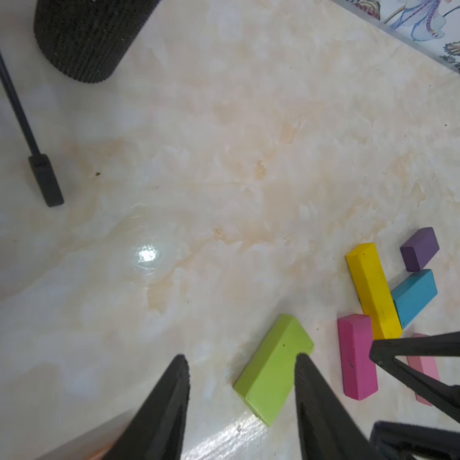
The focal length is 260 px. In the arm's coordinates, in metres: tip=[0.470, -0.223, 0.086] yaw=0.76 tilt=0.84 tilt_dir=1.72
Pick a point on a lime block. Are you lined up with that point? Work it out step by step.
Lime block: at (271, 371)
Where the gripper would land if lowered vertically: (179, 335)
Offset right in the image ~ 0.057 m
Offset up in the image ~ -0.025 m
Image right, in the arm's axes = (cos(yaw), sin(yaw)) = (cos(0.76), sin(0.76)) = (0.725, 0.689)
Image up, in the arm's axes = (-sin(yaw), cos(yaw)) = (-0.689, 0.725)
Move = offset right * image right + offset up * image up = 0.057 * (0.725, 0.689) + (-0.025) * (-0.689, 0.725) = (0.059, 0.021) m
New position = tip + move = (0.470, -0.223) + (0.059, 0.021) = (0.529, -0.202) m
Length of the move = sqrt(0.059**2 + 0.021**2) = 0.063 m
Lined up (within 0.02 m)? 0.063 >= 0.02, so no
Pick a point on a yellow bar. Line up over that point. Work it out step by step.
Yellow bar: at (372, 291)
Where the gripper would land if lowered vertically: (179, 335)
Offset right in the image ~ 0.177 m
Offset up in the image ~ 0.019 m
Image right, in the arm's axes = (cos(yaw), sin(yaw)) = (cos(0.76), sin(0.76)) = (0.725, 0.689)
Image up, in the arm's axes = (-sin(yaw), cos(yaw)) = (-0.689, 0.725)
Move = offset right * image right + offset up * image up = 0.177 * (0.725, 0.689) + 0.019 * (-0.689, 0.725) = (0.115, 0.136) m
New position = tip + move = (0.470, -0.223) + (0.115, 0.136) = (0.585, -0.087) m
Length of the move = sqrt(0.115**2 + 0.136**2) = 0.178 m
Already lined up (within 0.02 m)? 0.178 >= 0.02, so no
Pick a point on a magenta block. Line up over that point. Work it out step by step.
Magenta block: at (356, 353)
Where the gripper would land if lowered vertically: (179, 335)
Offset right in the image ~ 0.148 m
Offset up in the image ~ -0.027 m
Image right, in the arm's axes = (cos(yaw), sin(yaw)) = (cos(0.76), sin(0.76)) = (0.725, 0.689)
Image up, in the arm's axes = (-sin(yaw), cos(yaw)) = (-0.689, 0.725)
Move = offset right * image right + offset up * image up = 0.148 * (0.725, 0.689) + (-0.027) * (-0.689, 0.725) = (0.126, 0.082) m
New position = tip + move = (0.470, -0.223) + (0.126, 0.082) = (0.596, -0.141) m
Length of the move = sqrt(0.126**2 + 0.082**2) = 0.150 m
Already lined up (within 0.02 m)? 0.150 >= 0.02, so no
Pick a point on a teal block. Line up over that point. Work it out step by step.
Teal block: at (415, 297)
Where the gripper would land if lowered vertically: (179, 335)
Offset right in the image ~ 0.255 m
Offset up in the image ~ 0.011 m
Image right, in the arm's axes = (cos(yaw), sin(yaw)) = (cos(0.76), sin(0.76)) = (0.725, 0.689)
Image up, in the arm's axes = (-sin(yaw), cos(yaw)) = (-0.689, 0.725)
Move = offset right * image right + offset up * image up = 0.255 * (0.725, 0.689) + 0.011 * (-0.689, 0.725) = (0.177, 0.184) m
New position = tip + move = (0.470, -0.223) + (0.177, 0.184) = (0.647, -0.039) m
Length of the move = sqrt(0.177**2 + 0.184**2) = 0.255 m
Already lined up (within 0.02 m)? 0.255 >= 0.02, so no
